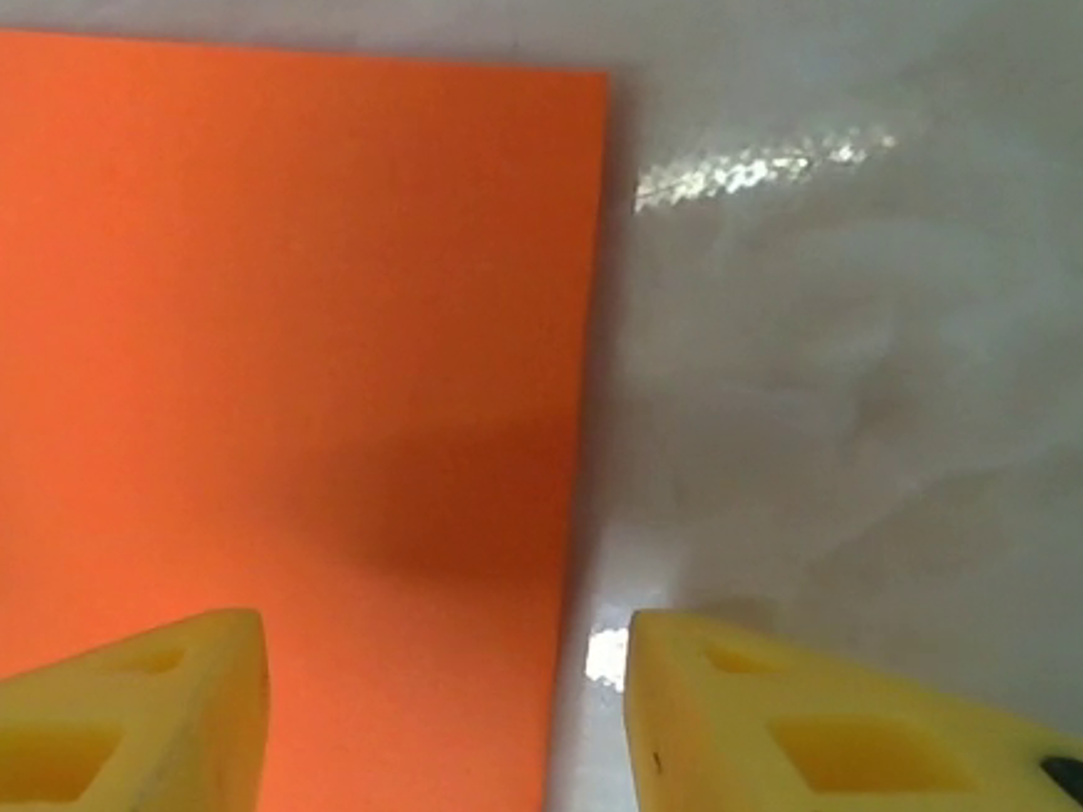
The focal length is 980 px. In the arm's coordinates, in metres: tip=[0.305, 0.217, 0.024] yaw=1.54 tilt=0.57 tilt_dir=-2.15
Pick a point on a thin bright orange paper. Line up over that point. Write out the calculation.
Thin bright orange paper: at (262, 294)
Spot straight below the gripper: (517, 586)
Error right in the picture ≈ -0.032 m
Error up in the picture ≈ 0.031 m
Picture right, in the arm's axes = (cos(yaw), sin(yaw)) = (cos(1.54), sin(1.54)) = (0.031, 1.000)
Picture up, in the arm's axes = (-sin(yaw), cos(yaw)) = (-1.000, 0.031)
Move = error right × picture right + error up × picture up = -0.032 × (0.031, 1.000) + 0.031 × (-1.000, 0.031) = (-0.032, -0.031) m
Target = tip + move = (0.305, 0.217) + (-0.032, -0.031) = (0.273, 0.186) m
Length of the move = √((-0.032)² + (-0.031)²) = 0.045 m
Lined up already (within 0.02 m)? 0.045 ≥ 0.02, so no
